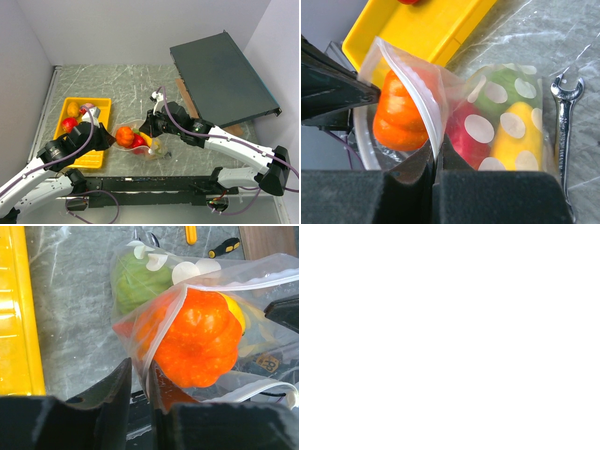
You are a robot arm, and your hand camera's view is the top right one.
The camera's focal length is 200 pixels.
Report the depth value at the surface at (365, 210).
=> 2.9 cm.
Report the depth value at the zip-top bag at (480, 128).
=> 18.9 cm.
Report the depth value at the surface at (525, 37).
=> 34.2 cm.
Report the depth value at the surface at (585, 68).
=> 29.6 cm.
